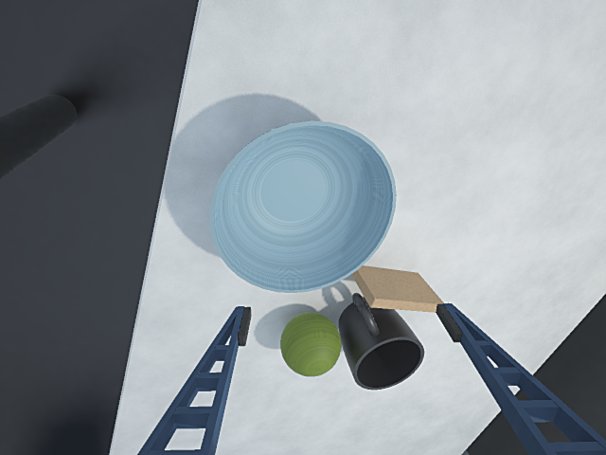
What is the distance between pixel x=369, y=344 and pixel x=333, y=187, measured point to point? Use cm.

16

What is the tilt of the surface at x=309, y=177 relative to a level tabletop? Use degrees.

0

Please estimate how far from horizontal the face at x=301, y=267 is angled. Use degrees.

63

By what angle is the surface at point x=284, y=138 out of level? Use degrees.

50

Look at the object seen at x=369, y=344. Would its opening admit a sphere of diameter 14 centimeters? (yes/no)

no

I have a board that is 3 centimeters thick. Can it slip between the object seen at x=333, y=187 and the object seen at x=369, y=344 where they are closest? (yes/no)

yes

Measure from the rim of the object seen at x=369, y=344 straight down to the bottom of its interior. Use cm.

6

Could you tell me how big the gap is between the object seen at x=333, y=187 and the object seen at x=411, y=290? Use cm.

4

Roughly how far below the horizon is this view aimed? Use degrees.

57

